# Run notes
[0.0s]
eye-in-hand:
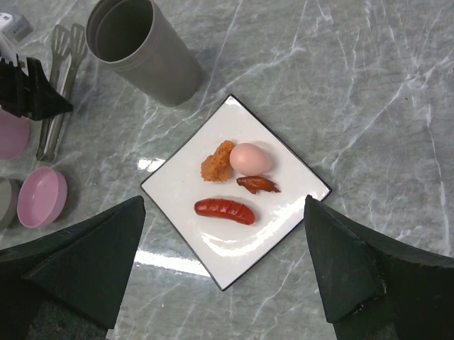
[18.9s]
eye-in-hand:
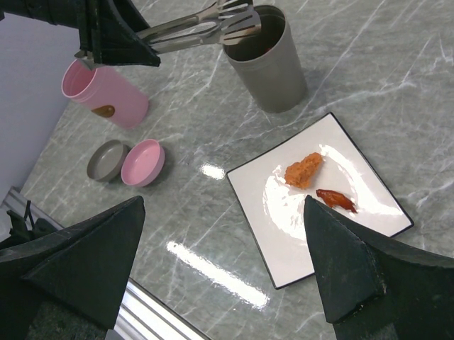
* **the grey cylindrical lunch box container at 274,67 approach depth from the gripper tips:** 30.8 centimetres.
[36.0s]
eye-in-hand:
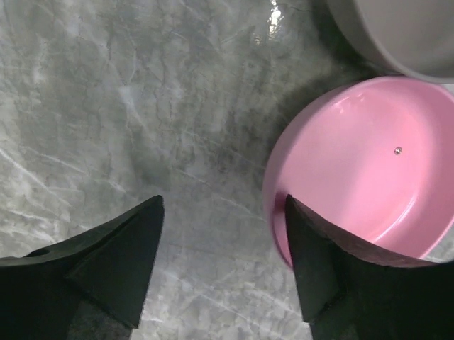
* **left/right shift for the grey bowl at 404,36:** Right 8.7 centimetres.
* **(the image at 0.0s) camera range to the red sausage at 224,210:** 40.8 centimetres.
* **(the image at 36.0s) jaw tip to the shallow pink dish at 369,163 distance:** 8.4 centimetres.
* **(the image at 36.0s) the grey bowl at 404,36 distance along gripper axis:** 5.1 centimetres.
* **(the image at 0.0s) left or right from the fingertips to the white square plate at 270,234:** Right.
